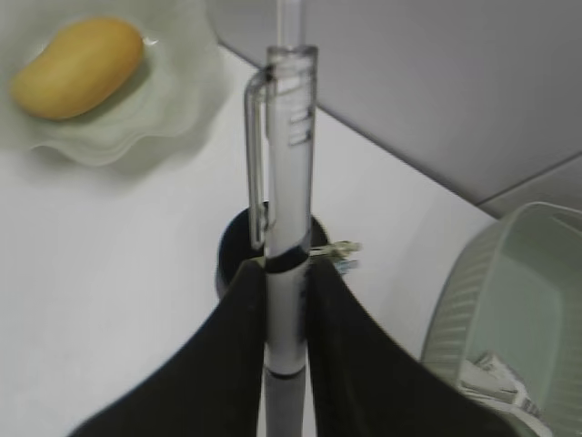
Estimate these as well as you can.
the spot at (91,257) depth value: 38.3 centimeters.
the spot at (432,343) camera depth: 39.9 centimeters.
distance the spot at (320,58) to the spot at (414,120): 10.4 centimeters.
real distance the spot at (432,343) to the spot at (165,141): 30.8 centimeters.
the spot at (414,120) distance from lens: 41.6 centimeters.
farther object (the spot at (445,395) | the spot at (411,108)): The spot at (411,108).
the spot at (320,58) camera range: 41.1 centimeters.
